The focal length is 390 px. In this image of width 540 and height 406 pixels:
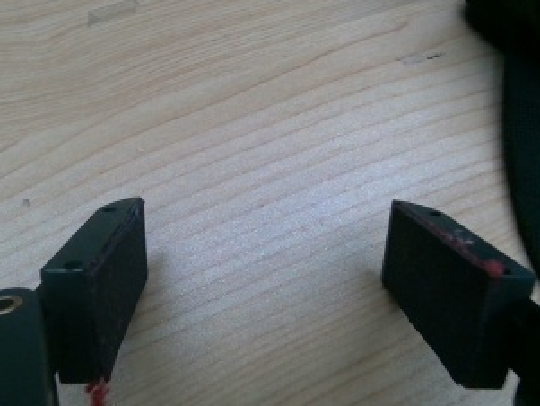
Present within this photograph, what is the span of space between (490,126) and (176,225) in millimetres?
113

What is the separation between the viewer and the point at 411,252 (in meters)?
0.086

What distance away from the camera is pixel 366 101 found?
14.5 centimetres

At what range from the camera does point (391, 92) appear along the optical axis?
14.8cm

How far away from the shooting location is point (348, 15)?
0.169m

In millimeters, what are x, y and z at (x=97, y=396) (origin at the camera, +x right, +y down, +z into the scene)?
(-41, 46, 88)

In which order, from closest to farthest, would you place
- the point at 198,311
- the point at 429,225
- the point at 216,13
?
the point at 429,225 → the point at 198,311 → the point at 216,13

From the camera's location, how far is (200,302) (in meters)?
0.103

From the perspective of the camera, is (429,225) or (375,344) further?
(375,344)

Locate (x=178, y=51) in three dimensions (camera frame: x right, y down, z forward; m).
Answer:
(-0.036, -0.059, 0.150)

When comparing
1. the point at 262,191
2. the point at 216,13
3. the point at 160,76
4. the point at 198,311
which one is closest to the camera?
the point at 198,311

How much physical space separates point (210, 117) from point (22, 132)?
64 millimetres

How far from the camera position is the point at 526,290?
6.6 centimetres

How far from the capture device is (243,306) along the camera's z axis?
0.340 ft

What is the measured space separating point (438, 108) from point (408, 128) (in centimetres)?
1.6

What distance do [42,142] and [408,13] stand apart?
15.6cm

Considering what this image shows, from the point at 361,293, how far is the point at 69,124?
109 millimetres

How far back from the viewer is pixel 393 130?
139mm

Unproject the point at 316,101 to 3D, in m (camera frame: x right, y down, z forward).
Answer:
(0.016, -0.036, 0.142)

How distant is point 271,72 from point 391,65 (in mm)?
47

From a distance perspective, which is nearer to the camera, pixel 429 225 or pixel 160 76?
pixel 429 225

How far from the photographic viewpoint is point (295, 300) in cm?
10.6
